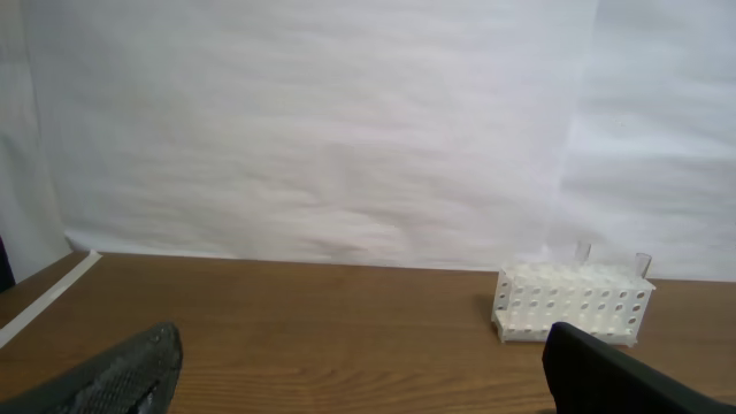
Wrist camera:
How far does point 44,155 lie from the point of view of this shot? Close to 63.7 cm.
How far does point 449,144 lie from the point of view of this shot? Close to 60.1 cm.
How far does point 690,39 lie from the point of view of this shot? Close to 53.4 cm.
How far does point 169,68 lie from the point of view of this shot? Close to 57.7 cm.
